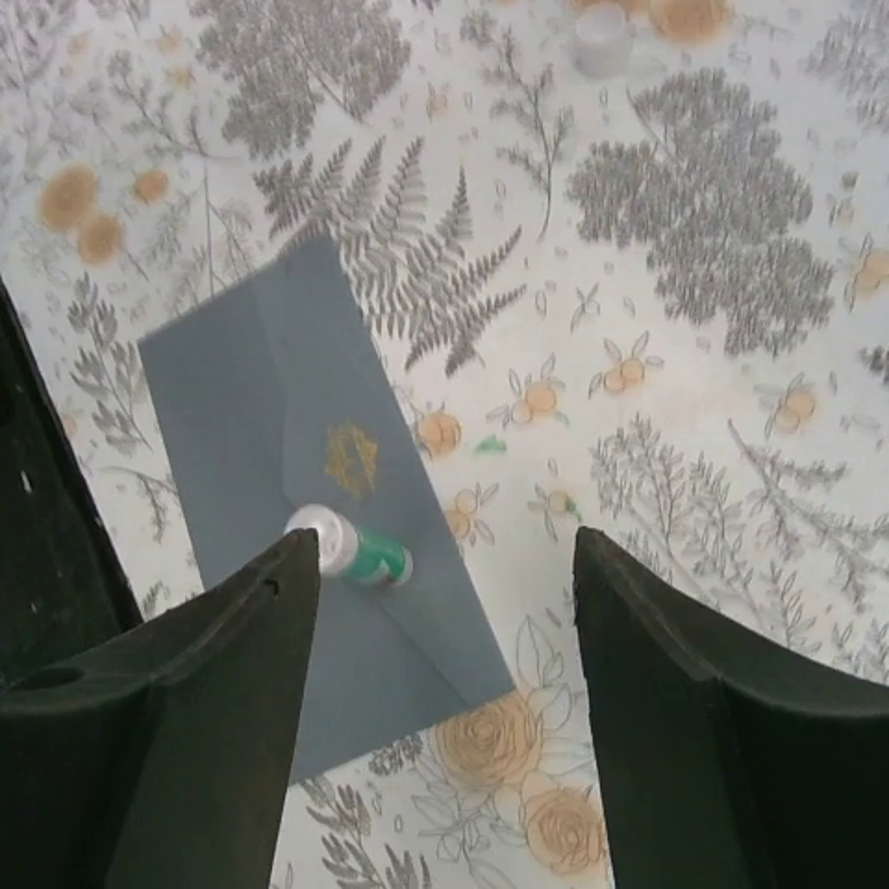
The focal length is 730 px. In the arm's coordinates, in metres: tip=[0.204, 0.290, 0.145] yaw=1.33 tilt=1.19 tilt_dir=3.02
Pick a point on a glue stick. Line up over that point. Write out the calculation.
Glue stick: pixel (354, 554)
Going straight down, the gripper lands at: (553, 605)
Offset right in the image ≈ -0.051 m
Offset up in the image ≈ 0.011 m
Image right, in the arm's axes = (cos(yaw), sin(yaw)) = (cos(1.33), sin(1.33)) = (0.238, 0.971)
Image up, in the arm's axes = (-sin(yaw), cos(yaw)) = (-0.971, 0.238)
Move = offset right · image right + offset up · image up = -0.051 · (0.238, 0.971) + 0.011 · (-0.971, 0.238) = (-0.023, -0.047) m
Target = tip + move = (0.204, 0.290) + (-0.023, -0.047) = (0.181, 0.243) m
Length of the move = √((-0.023)² + (-0.047)²) = 0.052 m
Lined up before moving (within 0.02 m)? 0.052 ≥ 0.02, so no
